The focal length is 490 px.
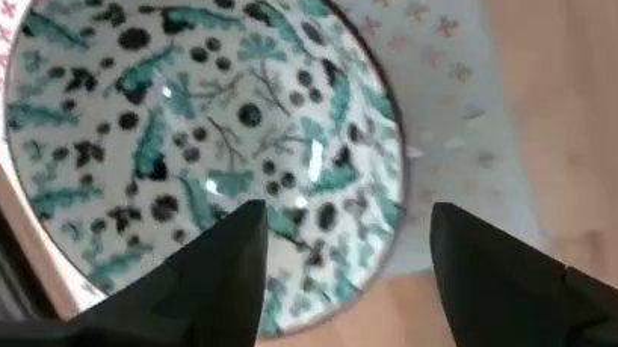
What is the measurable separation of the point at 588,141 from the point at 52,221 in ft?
0.937

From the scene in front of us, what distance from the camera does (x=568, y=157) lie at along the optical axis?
29.7 centimetres

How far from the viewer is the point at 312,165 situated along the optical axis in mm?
176

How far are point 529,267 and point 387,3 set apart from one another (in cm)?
11.2

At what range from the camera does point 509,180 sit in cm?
17.2

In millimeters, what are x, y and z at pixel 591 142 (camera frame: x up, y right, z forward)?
(19, 170, 290)

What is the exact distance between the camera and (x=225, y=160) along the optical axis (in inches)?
7.27

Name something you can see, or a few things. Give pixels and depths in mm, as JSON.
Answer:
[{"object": "speckled bowl", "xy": [204, 132], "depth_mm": 182}]

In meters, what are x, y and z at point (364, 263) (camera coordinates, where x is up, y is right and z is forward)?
(-0.024, 0.015, 0.135)

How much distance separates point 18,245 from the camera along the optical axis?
43.4 cm

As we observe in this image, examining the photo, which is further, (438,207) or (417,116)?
(417,116)

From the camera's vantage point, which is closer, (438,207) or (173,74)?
(438,207)

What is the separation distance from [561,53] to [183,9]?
223mm

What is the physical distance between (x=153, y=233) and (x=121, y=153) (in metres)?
0.030

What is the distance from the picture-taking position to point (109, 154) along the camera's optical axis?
0.170m

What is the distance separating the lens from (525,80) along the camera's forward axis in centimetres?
28.7

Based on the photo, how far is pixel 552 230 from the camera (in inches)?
12.47

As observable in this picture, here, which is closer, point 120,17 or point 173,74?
point 120,17
